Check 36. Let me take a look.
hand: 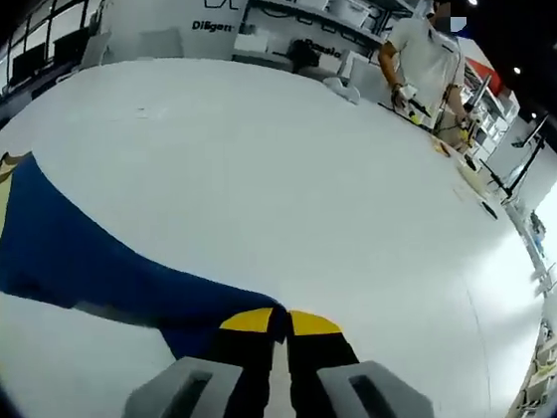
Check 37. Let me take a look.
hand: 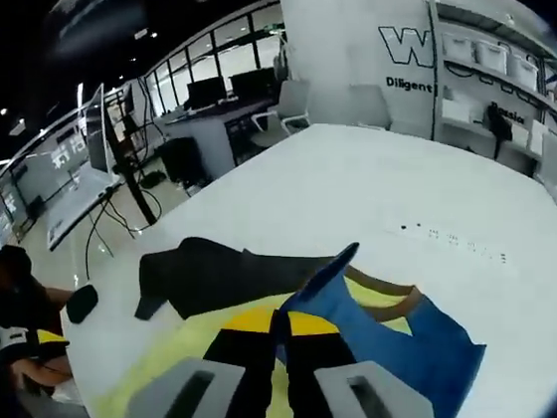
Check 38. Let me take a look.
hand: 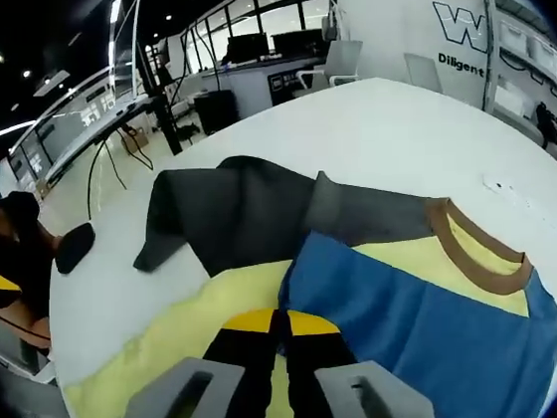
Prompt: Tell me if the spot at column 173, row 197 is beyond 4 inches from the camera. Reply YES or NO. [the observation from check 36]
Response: YES.

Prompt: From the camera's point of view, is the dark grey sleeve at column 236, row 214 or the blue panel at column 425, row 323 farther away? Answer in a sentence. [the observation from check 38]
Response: That's the dark grey sleeve.

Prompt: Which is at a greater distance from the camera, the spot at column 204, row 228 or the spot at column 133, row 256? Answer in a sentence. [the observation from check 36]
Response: The spot at column 204, row 228, it's more distant.

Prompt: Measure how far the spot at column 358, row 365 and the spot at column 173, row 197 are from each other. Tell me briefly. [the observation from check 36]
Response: Roughly 7.2 inches.

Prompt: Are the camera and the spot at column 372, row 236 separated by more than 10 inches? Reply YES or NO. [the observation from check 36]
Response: NO.

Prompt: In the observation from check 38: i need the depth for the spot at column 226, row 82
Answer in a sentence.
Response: The spot at column 226, row 82 sits about 76.3 inches away.

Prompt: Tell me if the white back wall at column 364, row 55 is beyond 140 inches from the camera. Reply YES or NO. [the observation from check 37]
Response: NO.

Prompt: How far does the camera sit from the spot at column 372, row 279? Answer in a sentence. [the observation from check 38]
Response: The spot at column 372, row 279 sits about 5.2 inches away.

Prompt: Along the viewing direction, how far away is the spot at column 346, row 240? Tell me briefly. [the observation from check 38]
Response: Close to 6.2 inches.

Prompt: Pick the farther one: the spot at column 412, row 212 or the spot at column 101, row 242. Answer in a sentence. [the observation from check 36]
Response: The spot at column 412, row 212 lies farther out.

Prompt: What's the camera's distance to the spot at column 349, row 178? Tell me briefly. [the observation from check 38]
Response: Roughly 8.7 inches from the viewpoint.

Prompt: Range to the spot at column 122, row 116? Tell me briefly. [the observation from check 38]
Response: Approximately 11.4 inches.

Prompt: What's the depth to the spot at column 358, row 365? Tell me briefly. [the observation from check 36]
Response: Approximately 2.1 inches.

